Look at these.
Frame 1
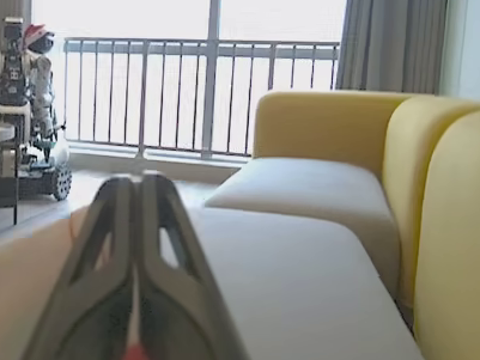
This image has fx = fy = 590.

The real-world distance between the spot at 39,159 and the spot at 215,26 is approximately 1.48 metres.
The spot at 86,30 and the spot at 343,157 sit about 2.15 metres from each other.
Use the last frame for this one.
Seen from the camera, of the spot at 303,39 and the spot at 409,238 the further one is the spot at 303,39.
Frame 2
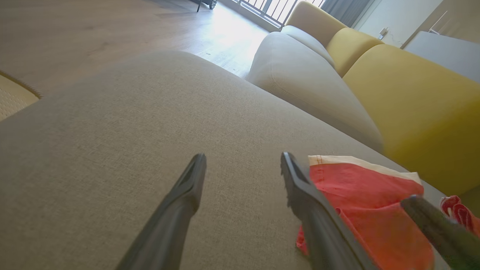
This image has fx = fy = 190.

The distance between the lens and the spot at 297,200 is 0.08 metres.
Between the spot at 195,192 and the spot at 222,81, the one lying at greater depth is the spot at 222,81.
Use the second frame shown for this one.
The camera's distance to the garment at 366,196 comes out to 0.22 metres.
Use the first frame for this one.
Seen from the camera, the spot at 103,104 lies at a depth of 3.99 metres.
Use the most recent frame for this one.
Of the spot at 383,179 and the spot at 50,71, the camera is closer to the spot at 383,179.
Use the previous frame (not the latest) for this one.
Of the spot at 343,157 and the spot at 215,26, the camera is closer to the spot at 343,157.
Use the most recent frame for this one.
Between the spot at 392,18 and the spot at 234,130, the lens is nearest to the spot at 234,130.
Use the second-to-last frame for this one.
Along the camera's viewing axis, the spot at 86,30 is 3.94 metres out.
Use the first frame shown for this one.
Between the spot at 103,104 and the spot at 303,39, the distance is 1.39 metres.
